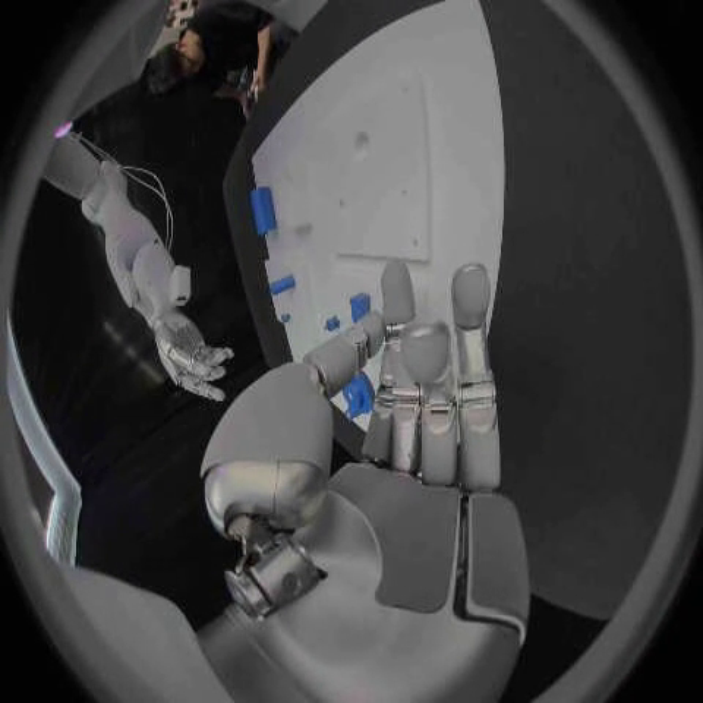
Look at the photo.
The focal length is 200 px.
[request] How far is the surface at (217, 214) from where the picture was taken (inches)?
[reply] 38.3 inches.
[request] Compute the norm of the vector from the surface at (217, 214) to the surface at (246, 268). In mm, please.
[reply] 852 millimeters.
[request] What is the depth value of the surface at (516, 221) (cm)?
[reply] 8.5 centimeters.
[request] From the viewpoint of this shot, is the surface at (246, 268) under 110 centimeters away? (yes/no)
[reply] Yes.
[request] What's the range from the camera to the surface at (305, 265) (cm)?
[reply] 26.3 centimeters.
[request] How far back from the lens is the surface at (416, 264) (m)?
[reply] 0.147 meters.
